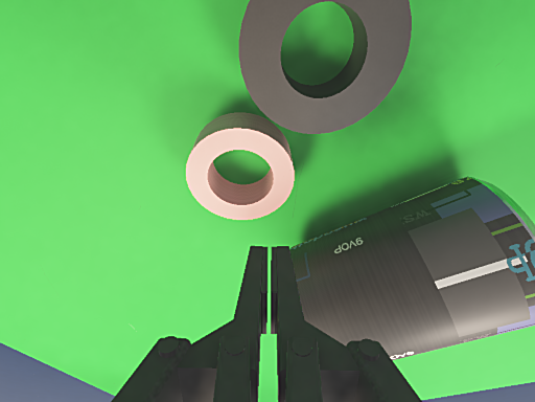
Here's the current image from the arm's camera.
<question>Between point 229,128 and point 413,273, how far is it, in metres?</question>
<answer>0.10 m</answer>
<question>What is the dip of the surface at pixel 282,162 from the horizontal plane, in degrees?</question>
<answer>0 deg</answer>
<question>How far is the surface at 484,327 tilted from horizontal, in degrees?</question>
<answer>4 deg</answer>
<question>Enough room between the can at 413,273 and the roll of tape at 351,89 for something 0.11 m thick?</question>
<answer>No</answer>
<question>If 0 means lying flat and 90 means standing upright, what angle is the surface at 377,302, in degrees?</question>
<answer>45 deg</answer>
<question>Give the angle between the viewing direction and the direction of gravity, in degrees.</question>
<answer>37 deg</answer>
